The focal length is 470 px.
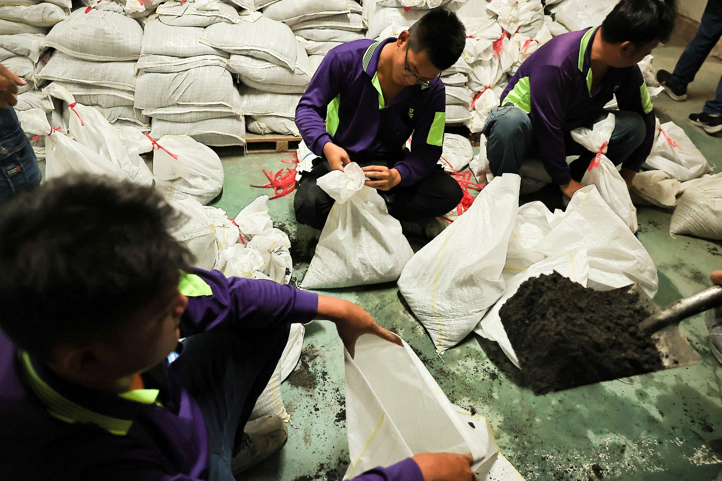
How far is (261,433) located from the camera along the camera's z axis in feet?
4.24

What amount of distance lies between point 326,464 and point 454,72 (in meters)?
2.14

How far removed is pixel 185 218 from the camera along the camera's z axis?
0.70 meters

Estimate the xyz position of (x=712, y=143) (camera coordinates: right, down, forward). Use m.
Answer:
(2.20, -0.61, 2.95)

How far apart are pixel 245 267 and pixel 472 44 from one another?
1896mm

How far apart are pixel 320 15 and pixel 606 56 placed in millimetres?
1480

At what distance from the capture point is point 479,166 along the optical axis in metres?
2.48

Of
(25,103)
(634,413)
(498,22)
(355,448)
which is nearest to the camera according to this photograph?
(355,448)

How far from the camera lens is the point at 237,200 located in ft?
7.39

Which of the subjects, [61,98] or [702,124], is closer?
[61,98]

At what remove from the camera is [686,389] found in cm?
163

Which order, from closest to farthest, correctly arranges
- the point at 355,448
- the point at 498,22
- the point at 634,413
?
the point at 355,448, the point at 634,413, the point at 498,22

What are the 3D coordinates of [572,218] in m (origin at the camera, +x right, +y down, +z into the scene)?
(0.80, -0.08, 1.77)

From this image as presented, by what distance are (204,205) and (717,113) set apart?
10.5 feet

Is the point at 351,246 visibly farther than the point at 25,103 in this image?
No

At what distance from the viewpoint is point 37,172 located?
1625mm

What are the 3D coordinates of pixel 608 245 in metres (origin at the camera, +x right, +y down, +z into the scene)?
(0.91, 0.02, 1.72)

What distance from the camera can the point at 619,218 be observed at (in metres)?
1.72

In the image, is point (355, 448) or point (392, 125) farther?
point (392, 125)

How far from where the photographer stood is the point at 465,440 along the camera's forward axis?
1009 millimetres

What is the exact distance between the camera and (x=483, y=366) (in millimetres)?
1639

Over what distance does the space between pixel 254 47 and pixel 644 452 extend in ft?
7.63

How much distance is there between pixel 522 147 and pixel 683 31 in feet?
10.5
